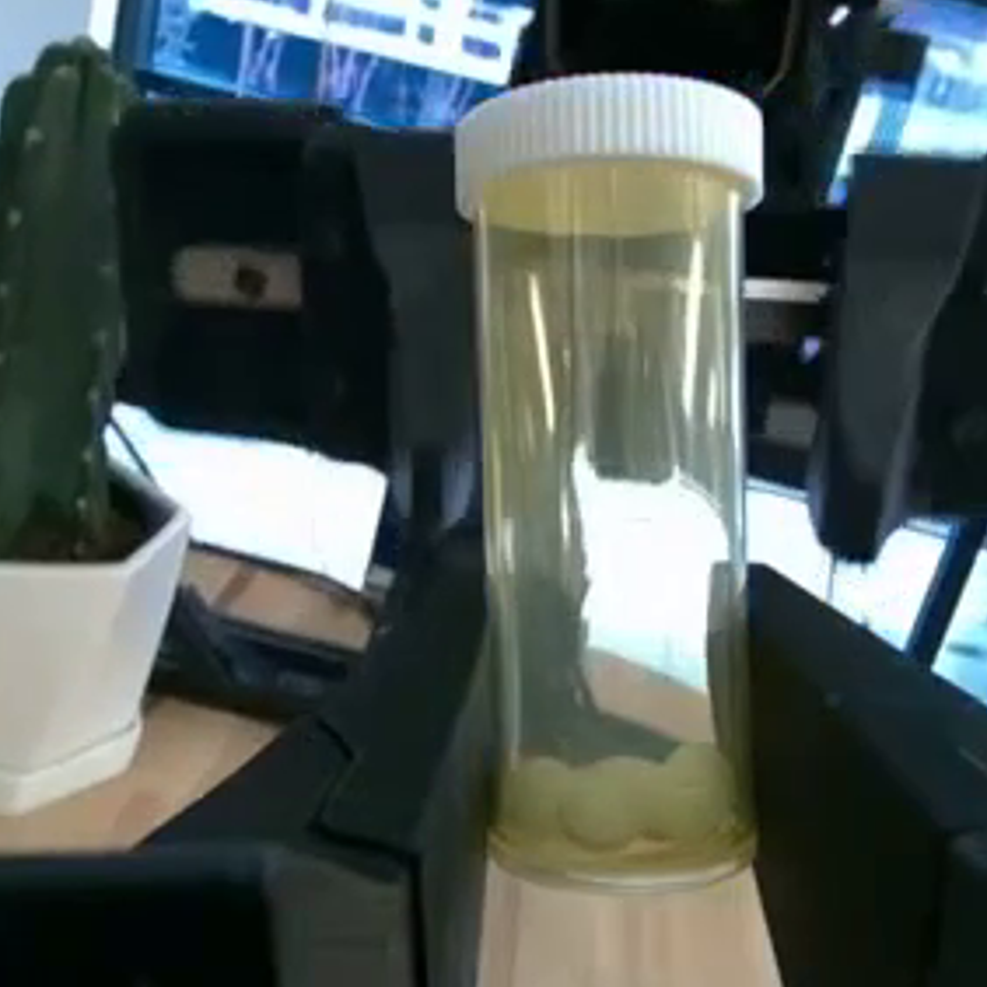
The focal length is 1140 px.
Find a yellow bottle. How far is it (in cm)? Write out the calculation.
Pixel: (610, 159)
Endpoints: (609, 78), (609, 887)
Size in the image = 887 − 78 = 809 px
Physical size ≈ 6.4 cm
Depth = focal length × physical size ÷ size in the image = 1140 × 6.4 ÷ 809 = 9.0 cm
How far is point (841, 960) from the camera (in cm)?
7.3
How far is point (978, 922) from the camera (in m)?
0.056
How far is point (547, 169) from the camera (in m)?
0.095
